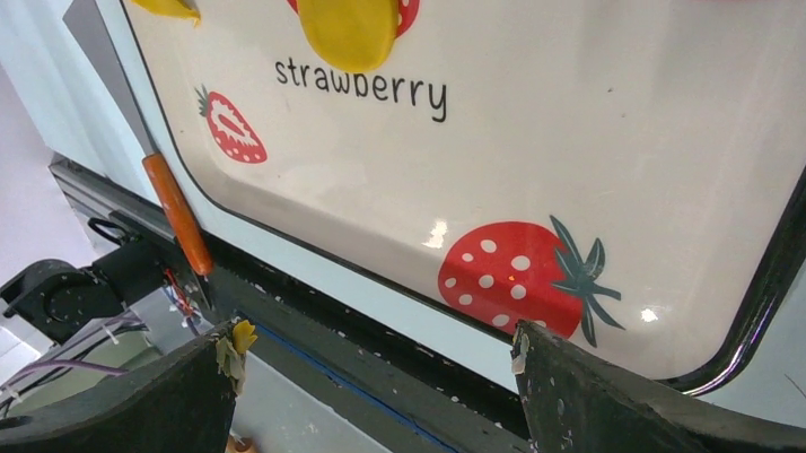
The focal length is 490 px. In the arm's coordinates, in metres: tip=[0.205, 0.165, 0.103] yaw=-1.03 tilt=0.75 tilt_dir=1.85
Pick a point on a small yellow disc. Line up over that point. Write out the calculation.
Small yellow disc: at (349, 27)
Going straight down, the gripper lands at: (522, 210)
Offset right in the picture ≈ -0.087 m
Offset up in the picture ≈ 0.057 m
Picture right, in the arm's axes = (cos(yaw), sin(yaw)) = (cos(-1.03), sin(-1.03)) = (0.515, -0.857)
Picture up, in the arm's axes = (-sin(yaw), cos(yaw)) = (0.857, 0.515)
Move = offset right * picture right + offset up * picture up = -0.087 * (0.515, -0.857) + 0.057 * (0.857, 0.515) = (0.004, 0.104) m
Goal = tip + move = (0.205, 0.165) + (0.004, 0.104) = (0.209, 0.269) m
Distance to move = sqrt(0.004^2 + 0.104^2) = 0.104 m
Lined up before the move (within 0.02 m)? 0.104 >= 0.02, so no
